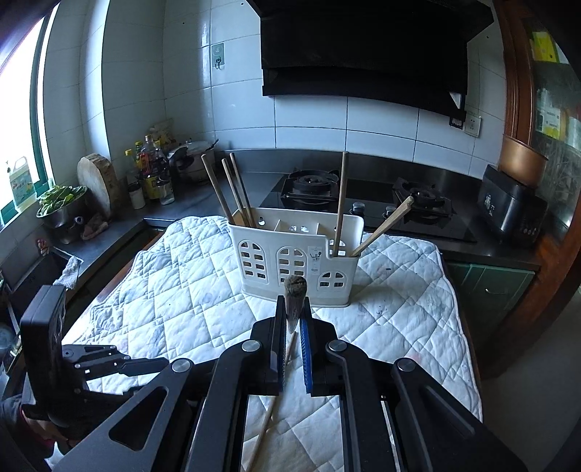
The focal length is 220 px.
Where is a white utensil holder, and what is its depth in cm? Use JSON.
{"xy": [289, 241], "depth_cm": 29.9}
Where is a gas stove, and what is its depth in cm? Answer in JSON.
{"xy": [313, 190], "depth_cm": 76.1}
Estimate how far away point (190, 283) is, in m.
0.415
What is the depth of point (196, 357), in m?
0.284
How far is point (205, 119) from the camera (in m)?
0.970
